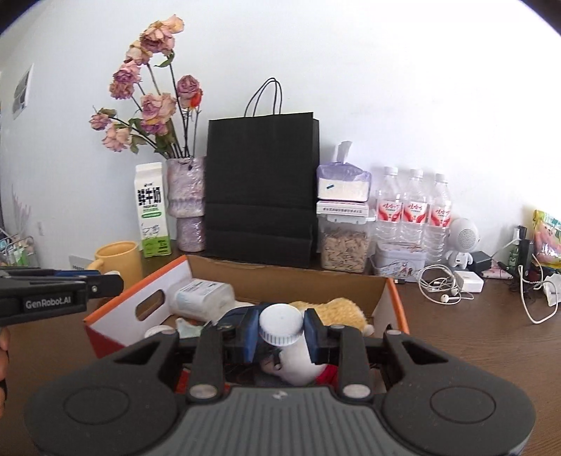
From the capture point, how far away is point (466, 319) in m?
0.348

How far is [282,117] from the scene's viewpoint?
1.589 ft

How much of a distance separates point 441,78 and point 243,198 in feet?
1.874

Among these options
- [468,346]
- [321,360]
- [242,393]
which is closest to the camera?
[242,393]

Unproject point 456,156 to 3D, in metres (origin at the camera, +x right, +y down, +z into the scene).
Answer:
(0.418, -0.232, 0.490)

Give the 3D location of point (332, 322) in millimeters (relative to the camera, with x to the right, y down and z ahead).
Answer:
(55, 75, 270)

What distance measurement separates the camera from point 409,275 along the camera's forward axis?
19.04 inches

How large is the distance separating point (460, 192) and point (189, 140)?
2.337 feet

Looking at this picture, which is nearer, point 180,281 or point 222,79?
point 180,281

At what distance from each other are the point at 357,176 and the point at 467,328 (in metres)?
0.333

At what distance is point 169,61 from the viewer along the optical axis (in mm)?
355

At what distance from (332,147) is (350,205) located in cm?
19.5

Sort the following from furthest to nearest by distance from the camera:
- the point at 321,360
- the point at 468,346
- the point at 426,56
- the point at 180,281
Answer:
the point at 426,56 → the point at 180,281 → the point at 468,346 → the point at 321,360

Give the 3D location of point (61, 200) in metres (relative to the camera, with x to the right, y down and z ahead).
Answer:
(-1.079, -0.258, 0.920)

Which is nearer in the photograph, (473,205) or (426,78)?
(426,78)

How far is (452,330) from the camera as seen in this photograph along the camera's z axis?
32.5cm

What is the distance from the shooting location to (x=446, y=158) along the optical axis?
1.640ft

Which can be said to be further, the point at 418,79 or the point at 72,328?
the point at 418,79

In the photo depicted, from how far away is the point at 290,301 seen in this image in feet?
1.290

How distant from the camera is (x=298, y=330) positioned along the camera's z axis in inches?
5.18

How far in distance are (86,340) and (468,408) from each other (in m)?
0.418

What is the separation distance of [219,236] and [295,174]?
0.231 metres

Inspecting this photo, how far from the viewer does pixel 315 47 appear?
0.490 meters
